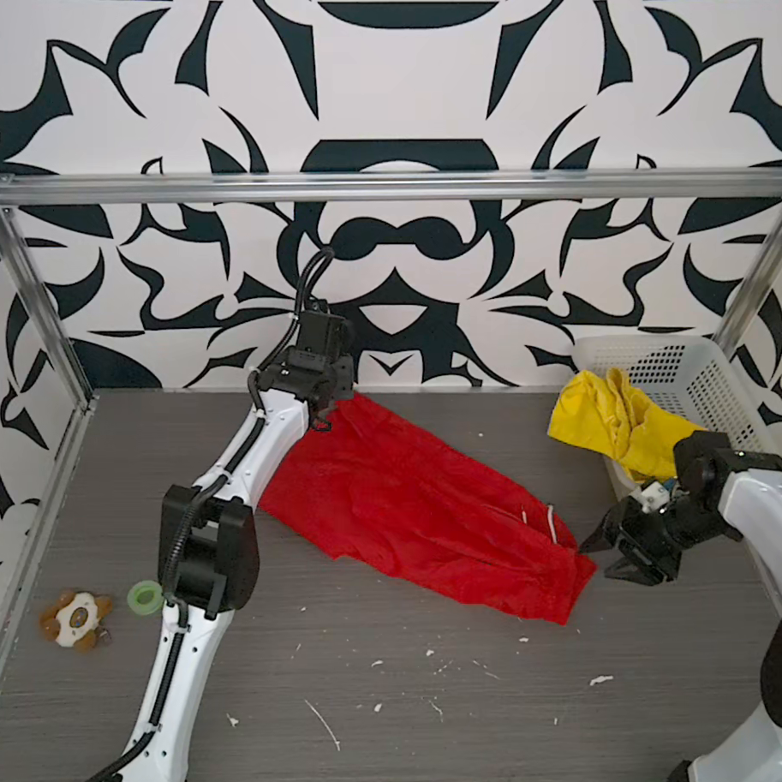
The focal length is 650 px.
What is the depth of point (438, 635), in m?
0.929
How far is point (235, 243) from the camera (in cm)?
104.8
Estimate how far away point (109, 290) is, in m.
1.121
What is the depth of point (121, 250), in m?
1.058
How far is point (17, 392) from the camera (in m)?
1.073
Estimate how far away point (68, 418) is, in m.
1.266
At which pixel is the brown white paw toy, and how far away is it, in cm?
(78, 618), 91.2 cm
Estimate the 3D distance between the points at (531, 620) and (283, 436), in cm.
44.6
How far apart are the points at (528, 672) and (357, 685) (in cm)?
23.8
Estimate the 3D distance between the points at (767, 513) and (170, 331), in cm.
96.6
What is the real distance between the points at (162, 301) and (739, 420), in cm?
100.9
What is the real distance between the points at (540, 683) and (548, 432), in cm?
43.5
